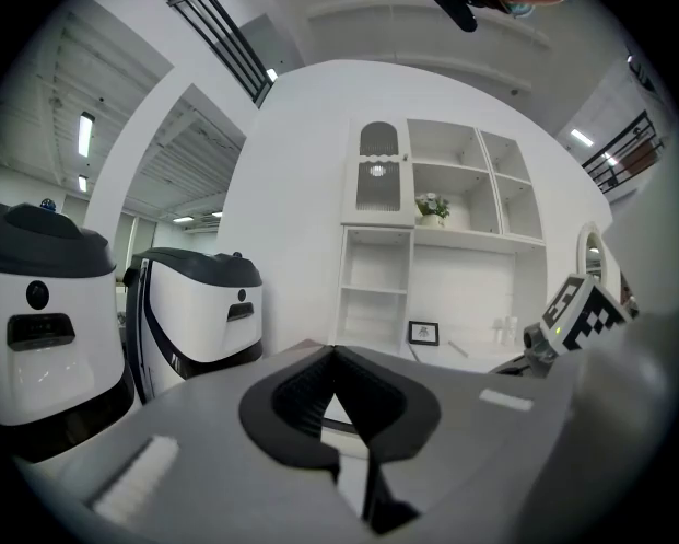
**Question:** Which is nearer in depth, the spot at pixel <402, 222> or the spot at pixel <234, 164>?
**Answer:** spot at pixel <402, 222>

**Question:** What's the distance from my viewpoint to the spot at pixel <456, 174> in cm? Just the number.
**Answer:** 63.3

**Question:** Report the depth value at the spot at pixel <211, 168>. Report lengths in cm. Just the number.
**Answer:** 195.8

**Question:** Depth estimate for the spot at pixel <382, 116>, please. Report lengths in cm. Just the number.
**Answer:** 67.0

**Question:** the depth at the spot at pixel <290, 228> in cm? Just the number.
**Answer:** 99.9

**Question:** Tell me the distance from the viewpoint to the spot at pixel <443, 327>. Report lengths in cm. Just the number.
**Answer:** 76.6

